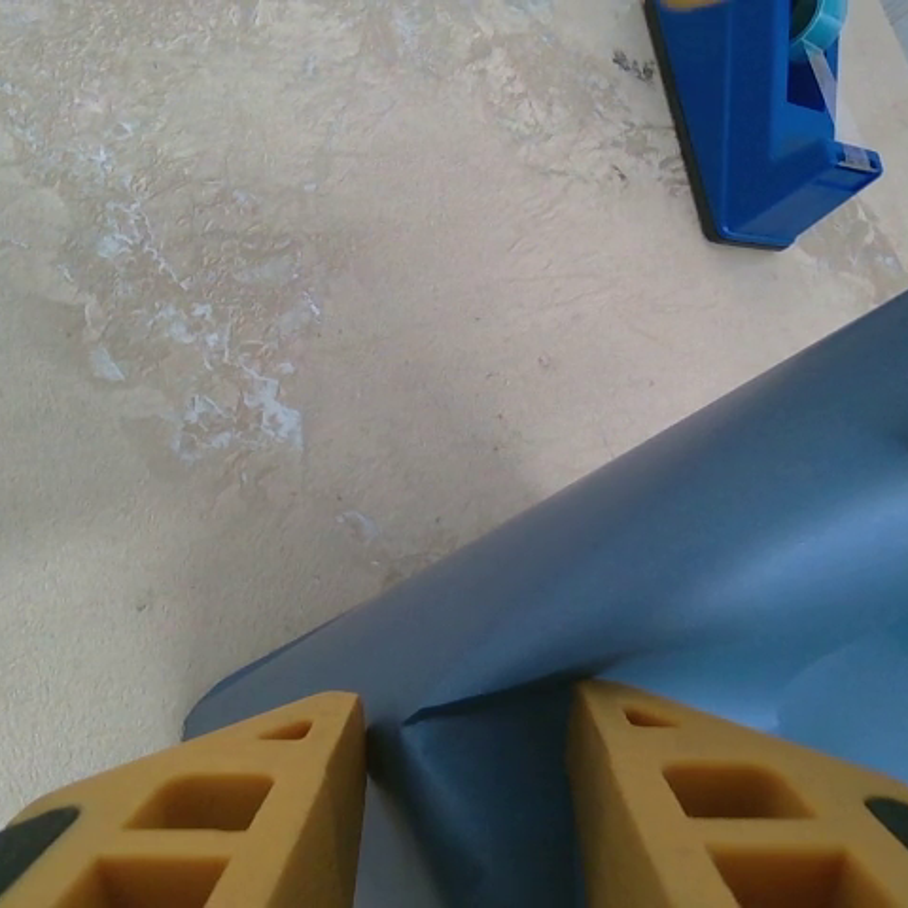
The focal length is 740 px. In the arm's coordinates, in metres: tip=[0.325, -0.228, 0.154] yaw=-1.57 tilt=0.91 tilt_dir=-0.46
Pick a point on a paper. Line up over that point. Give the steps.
Paper: at (748, 511)
Where the gripper would land: (462, 718)
Gap right in the picture ≈ 0.016 m
Gap up in the picture ≈ 0.022 m
Picture right, in the arm's axes = (cos(yaw), sin(yaw)) = (cos(-1.57), sin(-1.57)) = (0.001, -1.000)
Picture up, in the arm's axes = (-sin(yaw), cos(yaw)) = (1.000, 0.001)
Move = gap right × picture right + gap up × picture up = 0.016 × (0.001, -1.000) + 0.022 × (1.000, 0.001) = (0.022, -0.016) m
New position = tip + move = (0.325, -0.228) + (0.022, -0.016) = (0.347, -0.244) m
Distance to move = √(0.022² + (-0.016)²) = 0.027 m
Lined up before moving (within 0.02 m)? 0.027 ≥ 0.02, so no
